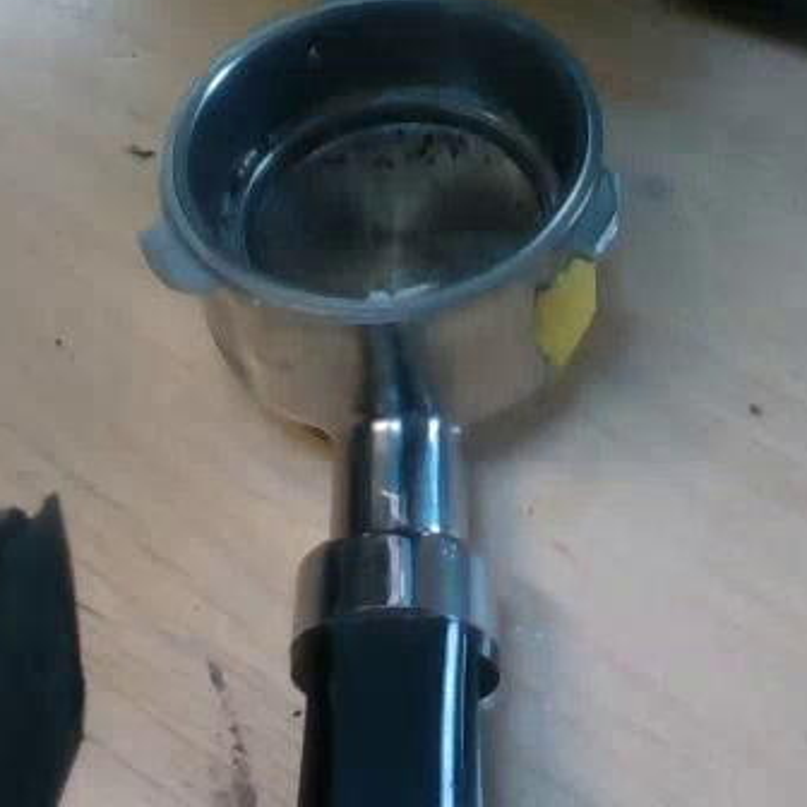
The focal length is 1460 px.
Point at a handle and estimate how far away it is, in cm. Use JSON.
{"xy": [395, 680], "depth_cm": 17.2}
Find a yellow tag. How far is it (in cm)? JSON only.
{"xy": [565, 308], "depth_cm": 19.7}
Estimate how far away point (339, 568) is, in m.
0.182
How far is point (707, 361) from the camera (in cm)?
22.2
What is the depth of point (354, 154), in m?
0.224
